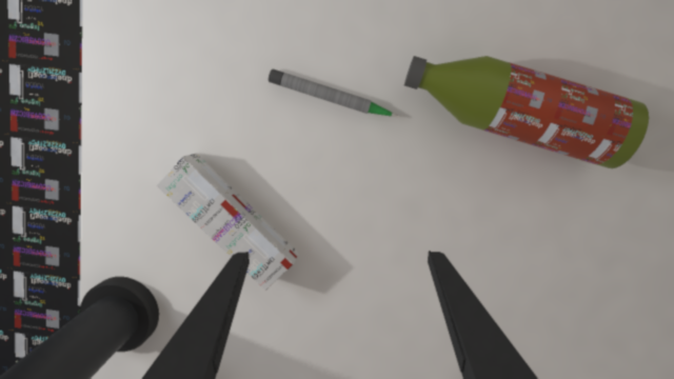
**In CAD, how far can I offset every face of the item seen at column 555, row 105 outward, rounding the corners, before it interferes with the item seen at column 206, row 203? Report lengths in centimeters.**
21.2

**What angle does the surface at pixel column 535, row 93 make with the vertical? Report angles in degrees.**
73

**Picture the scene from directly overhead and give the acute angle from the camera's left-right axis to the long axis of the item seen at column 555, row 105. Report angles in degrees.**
17

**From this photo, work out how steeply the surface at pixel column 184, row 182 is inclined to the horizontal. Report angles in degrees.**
0

